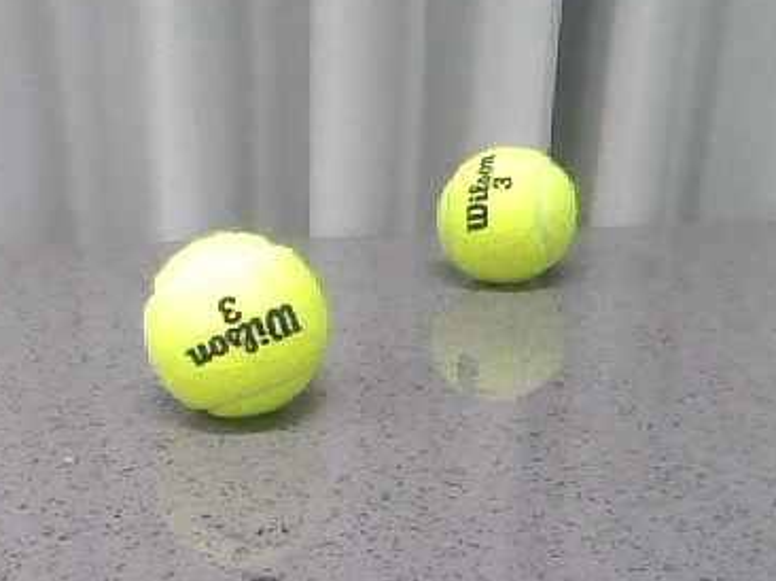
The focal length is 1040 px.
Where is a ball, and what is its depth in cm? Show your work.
Location: (234, 317)
Endpoints: (236, 232), (236, 416)
Apparent size = 416 − 232 = 184 px
Physical size ≈ 6.6 cm
Distance from the camera = focal length × physical size / apparent size = 1040 × 6.6 / 184 = 37.3 cm
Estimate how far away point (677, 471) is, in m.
0.339
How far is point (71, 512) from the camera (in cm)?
33.1
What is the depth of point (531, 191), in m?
0.501
